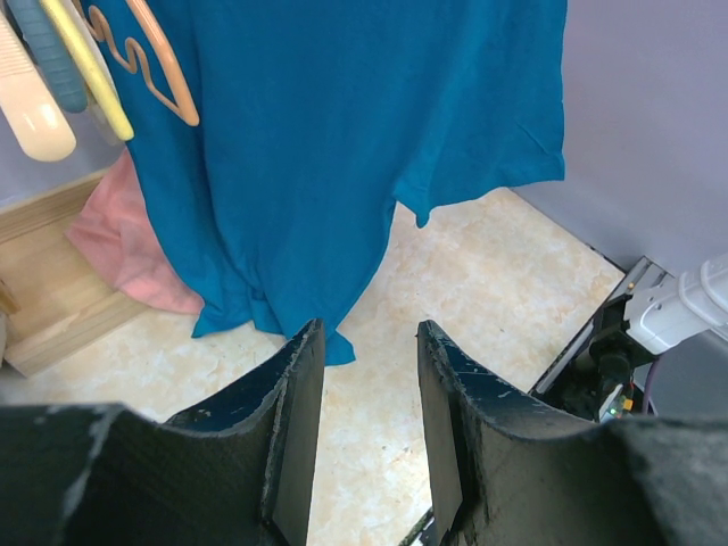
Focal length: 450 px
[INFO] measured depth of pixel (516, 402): 8.1 cm.
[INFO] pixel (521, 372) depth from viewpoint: 65.2 cm.
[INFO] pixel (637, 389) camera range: 66.5 cm.
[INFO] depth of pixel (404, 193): 37.1 cm.
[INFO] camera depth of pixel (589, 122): 77.2 cm.
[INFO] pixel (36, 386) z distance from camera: 53.6 cm.
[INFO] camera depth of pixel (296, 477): 9.4 cm.
